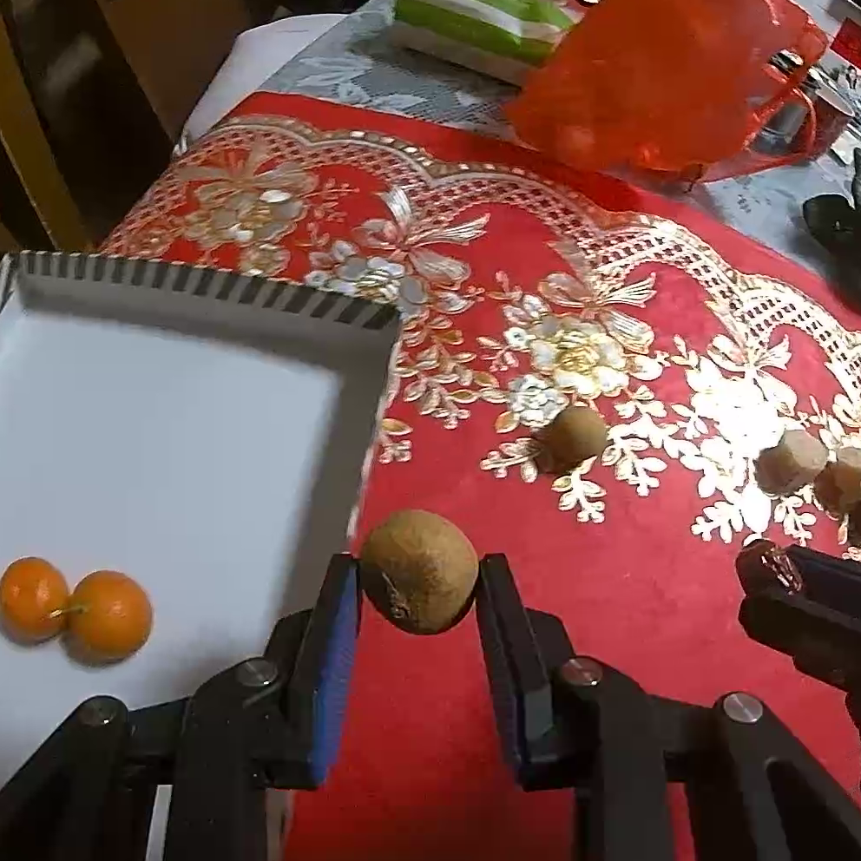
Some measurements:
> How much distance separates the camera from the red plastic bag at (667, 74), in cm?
25.3 centimetres.
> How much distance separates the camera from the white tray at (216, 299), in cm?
23.0 centimetres.
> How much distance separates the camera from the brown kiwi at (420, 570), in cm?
10.7 centimetres.
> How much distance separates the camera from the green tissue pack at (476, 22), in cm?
34.3 centimetres.
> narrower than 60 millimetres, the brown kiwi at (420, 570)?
Yes.
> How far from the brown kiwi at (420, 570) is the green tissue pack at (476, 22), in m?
0.438 metres.
